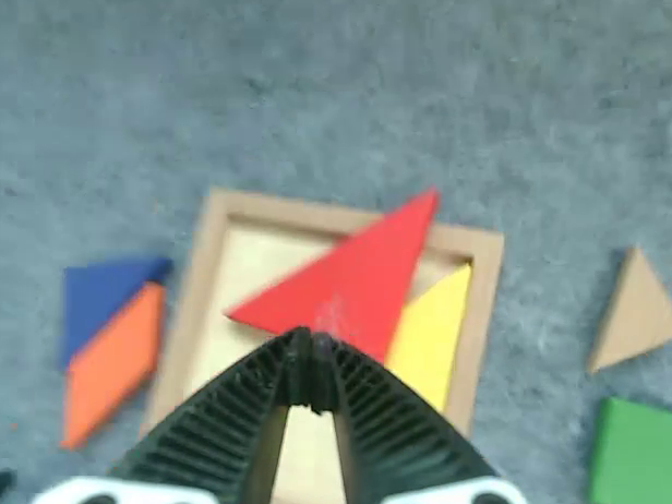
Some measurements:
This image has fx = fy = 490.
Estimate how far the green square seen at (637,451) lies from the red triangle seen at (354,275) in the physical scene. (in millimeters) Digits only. 108
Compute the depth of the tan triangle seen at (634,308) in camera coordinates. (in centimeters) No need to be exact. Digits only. 17
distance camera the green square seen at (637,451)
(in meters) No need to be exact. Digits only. 0.16
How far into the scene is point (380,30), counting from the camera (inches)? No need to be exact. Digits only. 8
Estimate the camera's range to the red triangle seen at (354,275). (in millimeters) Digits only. 178
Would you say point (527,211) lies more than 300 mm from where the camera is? no
